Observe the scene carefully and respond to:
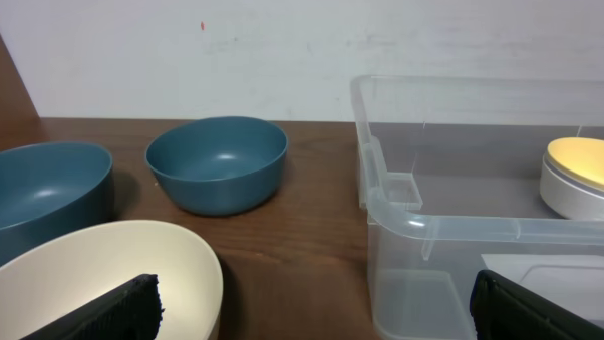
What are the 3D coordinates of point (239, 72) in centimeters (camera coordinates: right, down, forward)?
(-11.0, -17.0, 57.5)

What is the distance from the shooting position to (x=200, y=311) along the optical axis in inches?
9.90

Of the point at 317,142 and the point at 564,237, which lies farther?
the point at 317,142

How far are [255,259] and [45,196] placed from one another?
28.2cm

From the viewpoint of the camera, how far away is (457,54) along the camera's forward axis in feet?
1.752

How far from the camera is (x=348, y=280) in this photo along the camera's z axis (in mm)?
297

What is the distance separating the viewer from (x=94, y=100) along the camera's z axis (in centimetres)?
62.2

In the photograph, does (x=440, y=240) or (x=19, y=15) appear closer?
(x=440, y=240)

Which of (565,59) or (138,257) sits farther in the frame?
(565,59)

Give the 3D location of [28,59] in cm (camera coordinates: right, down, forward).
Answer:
(-48.9, -19.7, 59.0)

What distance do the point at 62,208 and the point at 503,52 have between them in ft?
2.079

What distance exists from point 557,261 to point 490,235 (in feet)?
0.158

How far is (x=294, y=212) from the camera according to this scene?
0.383 meters

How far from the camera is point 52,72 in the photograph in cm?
59.9

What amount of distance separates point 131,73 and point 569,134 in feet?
2.228

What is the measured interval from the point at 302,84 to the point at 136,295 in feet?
1.734

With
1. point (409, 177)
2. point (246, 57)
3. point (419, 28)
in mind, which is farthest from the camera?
point (246, 57)

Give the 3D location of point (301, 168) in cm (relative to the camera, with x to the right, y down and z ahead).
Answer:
(0.0, -0.1, 46.6)

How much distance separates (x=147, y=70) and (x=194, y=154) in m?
0.238

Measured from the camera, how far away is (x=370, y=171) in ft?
0.672

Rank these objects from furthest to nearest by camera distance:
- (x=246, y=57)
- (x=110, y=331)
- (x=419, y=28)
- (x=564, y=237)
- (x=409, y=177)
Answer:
1. (x=246, y=57)
2. (x=419, y=28)
3. (x=409, y=177)
4. (x=564, y=237)
5. (x=110, y=331)

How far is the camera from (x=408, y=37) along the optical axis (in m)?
0.526

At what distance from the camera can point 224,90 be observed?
0.593 meters
